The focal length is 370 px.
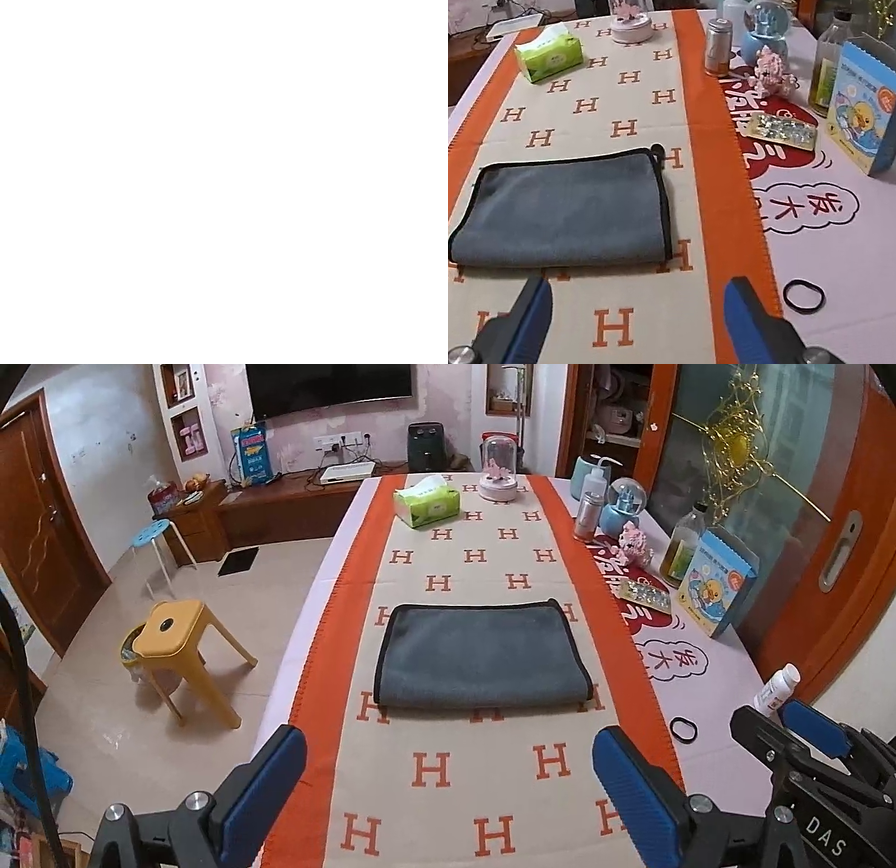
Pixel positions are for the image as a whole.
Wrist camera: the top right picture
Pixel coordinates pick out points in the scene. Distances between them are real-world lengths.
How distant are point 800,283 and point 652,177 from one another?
0.245m

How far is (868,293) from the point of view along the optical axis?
39.6 cm

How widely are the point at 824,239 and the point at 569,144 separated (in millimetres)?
423

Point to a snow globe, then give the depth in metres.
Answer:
[767, 27], 0.701 metres

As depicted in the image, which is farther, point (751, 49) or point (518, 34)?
point (518, 34)

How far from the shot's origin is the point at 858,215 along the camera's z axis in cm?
47.9

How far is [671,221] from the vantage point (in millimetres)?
484

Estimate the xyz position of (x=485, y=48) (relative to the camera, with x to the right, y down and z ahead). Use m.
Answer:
(-1.061, -0.781, 1.847)

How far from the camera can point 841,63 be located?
1.668ft

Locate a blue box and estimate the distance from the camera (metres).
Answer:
[871,108], 0.480 metres

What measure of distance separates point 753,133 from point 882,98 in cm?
22.2

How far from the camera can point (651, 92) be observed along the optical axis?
700 millimetres

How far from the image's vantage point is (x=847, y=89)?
1.692 feet

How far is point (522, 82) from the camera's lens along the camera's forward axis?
763mm

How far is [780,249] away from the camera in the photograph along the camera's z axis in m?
0.448

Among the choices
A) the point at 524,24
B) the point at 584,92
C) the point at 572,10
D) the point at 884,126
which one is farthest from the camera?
the point at 572,10

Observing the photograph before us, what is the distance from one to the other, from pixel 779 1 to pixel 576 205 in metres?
0.558

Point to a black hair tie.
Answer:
(803, 296)

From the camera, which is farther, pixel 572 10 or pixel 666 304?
pixel 572 10

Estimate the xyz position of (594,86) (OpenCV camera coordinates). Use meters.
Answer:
(-0.156, -0.197, 0.730)
